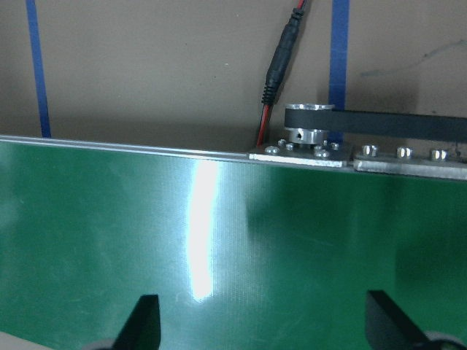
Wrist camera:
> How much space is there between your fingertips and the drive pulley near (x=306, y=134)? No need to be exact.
My estimate: 89 mm.
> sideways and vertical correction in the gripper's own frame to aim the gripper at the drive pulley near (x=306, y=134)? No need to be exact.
Go 27 mm right and 79 mm up.
